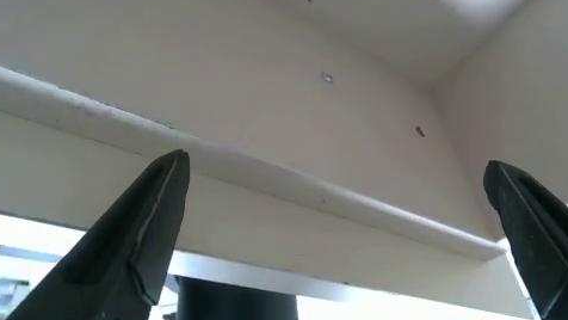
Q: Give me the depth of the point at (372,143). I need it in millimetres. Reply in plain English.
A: Along the camera's viewing axis, the point at (372,143) is 210 millimetres out.
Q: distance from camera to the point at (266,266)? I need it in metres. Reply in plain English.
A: The point at (266,266) has a depth from the camera of 0.15 metres.
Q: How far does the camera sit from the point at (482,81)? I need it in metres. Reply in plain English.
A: The depth of the point at (482,81) is 0.25 metres.
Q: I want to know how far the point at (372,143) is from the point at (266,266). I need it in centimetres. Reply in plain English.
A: Measured in 3D, the distance from the point at (372,143) to the point at (266,266) is 10 centimetres.
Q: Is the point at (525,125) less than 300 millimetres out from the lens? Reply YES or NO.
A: YES
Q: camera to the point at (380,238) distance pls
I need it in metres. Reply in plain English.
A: The camera is separated from the point at (380,238) by 0.19 metres.
